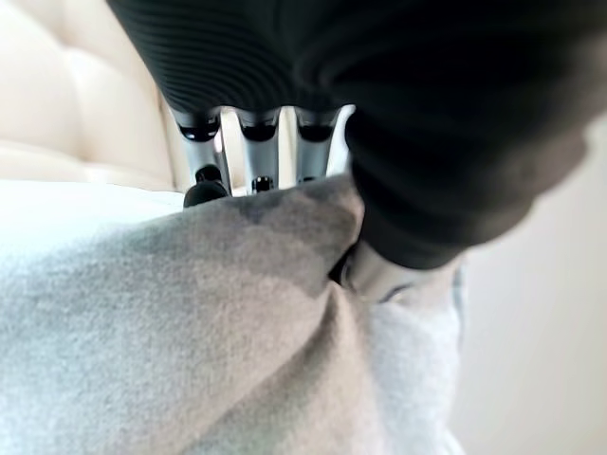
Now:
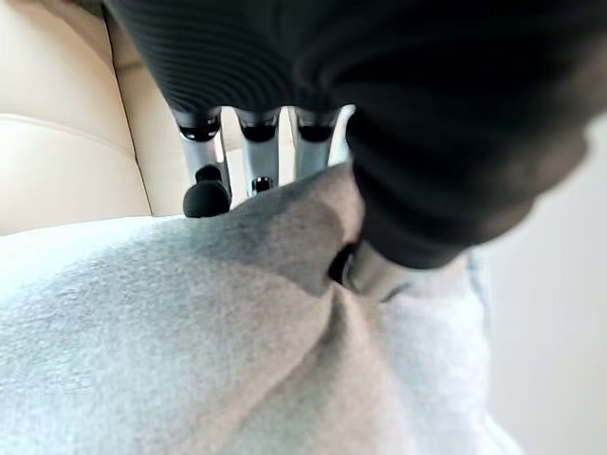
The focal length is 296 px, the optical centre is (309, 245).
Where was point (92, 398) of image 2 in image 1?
moved
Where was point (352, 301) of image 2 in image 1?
moved
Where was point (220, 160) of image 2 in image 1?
on the gripper
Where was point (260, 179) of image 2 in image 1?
on the gripper
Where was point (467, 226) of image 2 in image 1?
on the gripper
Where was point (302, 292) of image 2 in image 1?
moved
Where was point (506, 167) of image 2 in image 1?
on the gripper
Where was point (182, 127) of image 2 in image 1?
on the gripper
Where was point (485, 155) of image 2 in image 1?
on the gripper
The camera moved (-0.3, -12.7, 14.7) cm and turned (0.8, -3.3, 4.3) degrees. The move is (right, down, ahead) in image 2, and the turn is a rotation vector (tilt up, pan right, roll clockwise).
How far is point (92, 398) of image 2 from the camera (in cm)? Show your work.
Match in image 1: it moved, so can't triangulate
Estimated depth ≈ 8.3 cm
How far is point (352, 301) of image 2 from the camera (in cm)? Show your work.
Match in image 1: it moved, so can't triangulate
Estimated depth ≈ 11.0 cm
